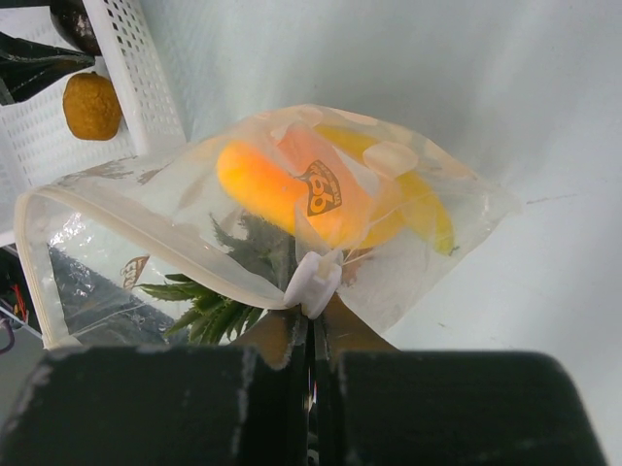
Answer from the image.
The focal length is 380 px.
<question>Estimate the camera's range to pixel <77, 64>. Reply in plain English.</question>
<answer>351 mm or so.</answer>
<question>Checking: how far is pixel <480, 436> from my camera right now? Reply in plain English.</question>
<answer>30 mm.</answer>
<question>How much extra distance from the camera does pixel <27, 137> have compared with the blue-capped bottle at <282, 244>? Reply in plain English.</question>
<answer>I don't see a blue-capped bottle.</answer>
